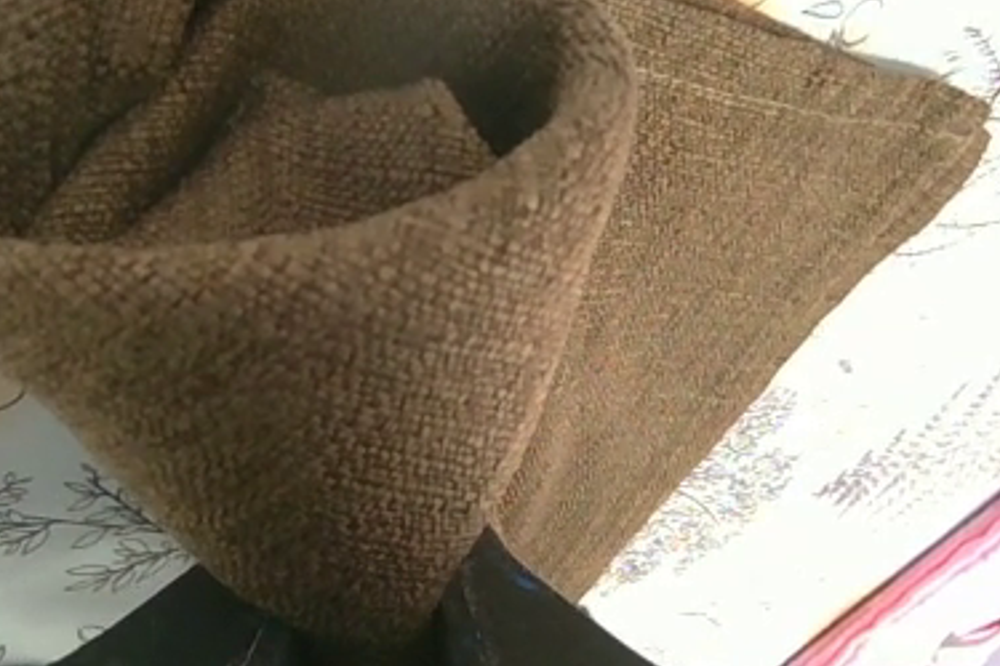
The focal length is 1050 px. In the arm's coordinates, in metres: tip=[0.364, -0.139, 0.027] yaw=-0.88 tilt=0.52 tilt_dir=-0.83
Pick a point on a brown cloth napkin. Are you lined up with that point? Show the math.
Brown cloth napkin: at (388, 251)
Going straight down, the gripper lands at: (336, 433)
Offset right in the image ≈ -0.011 m, ignoring height (the point only appears right of the landing spot because of the viewpoint)
Offset up in the image ≈ 0.069 m
Image right, in the arm's axes = (cos(yaw), sin(yaw)) = (cos(-0.88), sin(-0.88)) = (0.637, -0.771)
Image up, in the arm's axes = (-sin(yaw), cos(yaw)) = (0.771, 0.637)
Move = offset right * image right + offset up * image up = -0.011 * (0.637, -0.771) + 0.069 * (0.771, 0.637) = (0.046, 0.052) m
Target = tip + move = (0.364, -0.139) + (0.046, 0.052) = (0.410, -0.087) m
Distance to move = sqrt(0.046^2 + 0.052^2) = 0.069 m
Lined up (within 0.02 m)? 0.069 >= 0.02, so no
